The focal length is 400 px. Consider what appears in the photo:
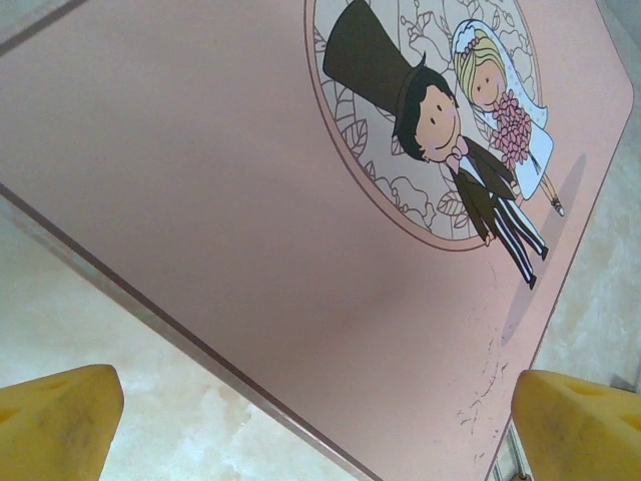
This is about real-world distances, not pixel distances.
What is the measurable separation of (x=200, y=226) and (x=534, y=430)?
0.09 meters

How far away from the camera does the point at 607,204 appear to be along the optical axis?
390 millimetres

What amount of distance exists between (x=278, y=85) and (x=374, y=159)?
1.32 inches

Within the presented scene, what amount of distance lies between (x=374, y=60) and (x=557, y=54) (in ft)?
0.37

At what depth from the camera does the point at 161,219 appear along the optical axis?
0.08m

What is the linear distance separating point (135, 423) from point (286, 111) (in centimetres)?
13.3

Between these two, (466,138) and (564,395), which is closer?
(564,395)

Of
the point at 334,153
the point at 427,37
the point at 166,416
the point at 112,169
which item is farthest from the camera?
the point at 166,416

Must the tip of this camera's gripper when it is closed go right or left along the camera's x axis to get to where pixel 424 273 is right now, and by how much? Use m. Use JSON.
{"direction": "right", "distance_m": 0.033}

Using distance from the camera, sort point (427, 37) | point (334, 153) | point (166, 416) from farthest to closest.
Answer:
point (166, 416), point (427, 37), point (334, 153)

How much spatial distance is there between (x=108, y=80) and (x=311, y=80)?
0.159 feet

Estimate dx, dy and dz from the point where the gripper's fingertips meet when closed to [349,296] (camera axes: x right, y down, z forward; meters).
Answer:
(0.009, -0.020, 0.012)

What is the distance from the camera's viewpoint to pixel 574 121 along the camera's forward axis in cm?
17.8

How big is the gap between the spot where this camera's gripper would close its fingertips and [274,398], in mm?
10

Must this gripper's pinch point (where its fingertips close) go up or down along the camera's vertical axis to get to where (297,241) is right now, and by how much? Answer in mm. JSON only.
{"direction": "up", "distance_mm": 35}

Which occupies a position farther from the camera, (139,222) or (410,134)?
(410,134)

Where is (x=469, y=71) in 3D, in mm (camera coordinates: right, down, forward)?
(55, -60, 137)

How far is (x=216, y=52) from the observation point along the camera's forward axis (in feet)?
0.29

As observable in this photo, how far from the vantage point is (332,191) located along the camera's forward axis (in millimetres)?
104

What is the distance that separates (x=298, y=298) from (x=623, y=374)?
0.45 metres

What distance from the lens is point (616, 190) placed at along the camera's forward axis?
1.322 feet

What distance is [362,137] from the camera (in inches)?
4.33

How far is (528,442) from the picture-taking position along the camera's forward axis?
0.09 m

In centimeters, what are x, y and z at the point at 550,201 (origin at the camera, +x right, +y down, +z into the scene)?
(9.9, -1.7, 16.4)

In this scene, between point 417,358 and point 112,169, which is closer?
point 112,169

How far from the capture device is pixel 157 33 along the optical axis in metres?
0.08

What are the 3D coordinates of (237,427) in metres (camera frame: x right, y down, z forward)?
(-0.034, 0.082, 0.176)
